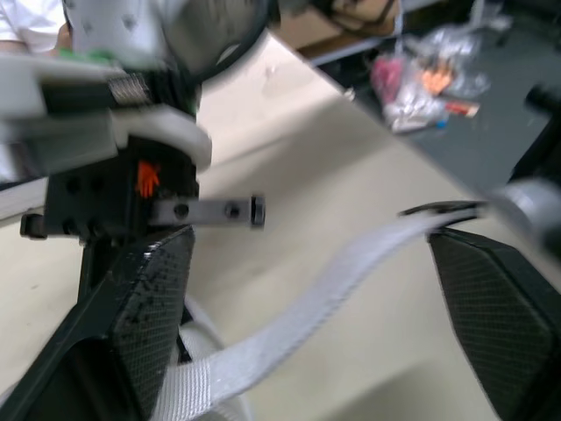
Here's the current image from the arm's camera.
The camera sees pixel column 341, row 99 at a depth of 27.5 cm.
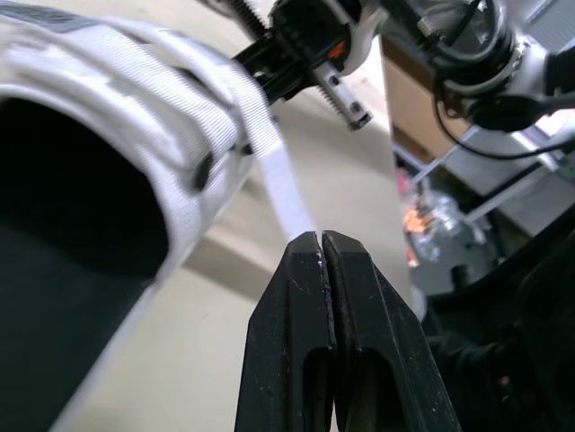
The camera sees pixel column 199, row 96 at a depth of 11.6 cm.
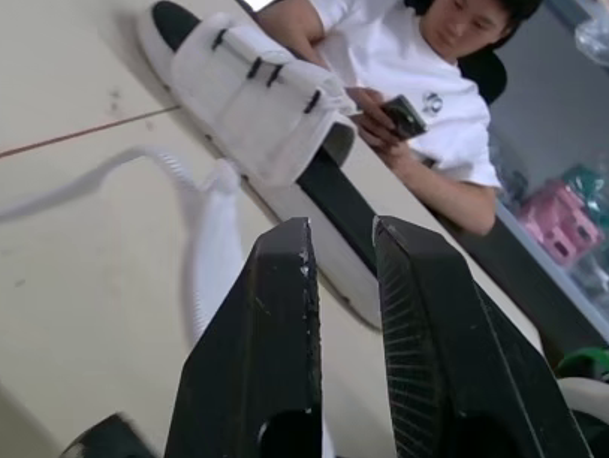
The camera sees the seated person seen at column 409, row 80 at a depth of 117.1 cm.
